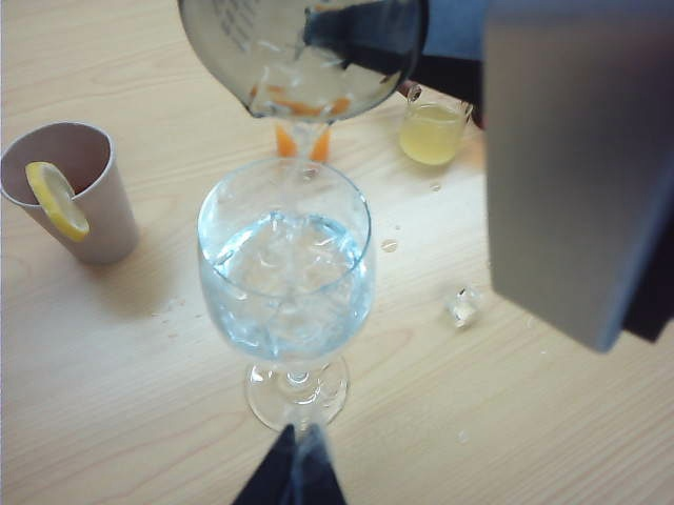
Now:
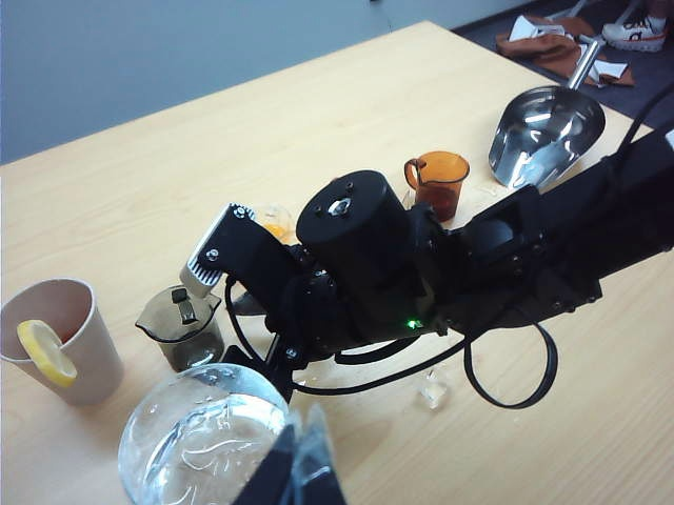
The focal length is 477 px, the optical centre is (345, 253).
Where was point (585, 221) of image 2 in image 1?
moved
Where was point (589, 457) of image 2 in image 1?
[613, 401]
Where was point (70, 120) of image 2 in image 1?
out of view
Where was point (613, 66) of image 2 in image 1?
out of view
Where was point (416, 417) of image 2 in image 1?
[440, 332]
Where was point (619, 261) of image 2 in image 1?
moved
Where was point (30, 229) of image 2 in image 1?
[46, 69]
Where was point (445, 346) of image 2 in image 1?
[482, 266]
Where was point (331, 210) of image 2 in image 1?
moved
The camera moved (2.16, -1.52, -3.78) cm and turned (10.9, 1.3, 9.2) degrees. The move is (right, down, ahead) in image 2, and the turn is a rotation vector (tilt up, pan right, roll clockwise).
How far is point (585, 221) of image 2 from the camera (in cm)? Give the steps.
Match in image 1: it moved, so can't triangulate
Depth by eye ≈ 24.1 cm
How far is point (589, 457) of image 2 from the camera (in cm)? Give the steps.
Match in image 1: (613, 401)
Lens distortion: small
Without the rotation = (613, 401) rotated by (-10.9, -1.3, -9.2) degrees = (646, 456)
Parallax in x = 646 - 589 = 57 px
Pixels from centre = 646 - 345 = 301 px
Depth = (focal length · move right - pixels from centre · move ahead) / parallax = (477 · 2.16 - 301 · (-3.78)) / 57 = (1030.32 - (-1137.78)) / 57 = 2168.1 / 57 = 38.0 cm
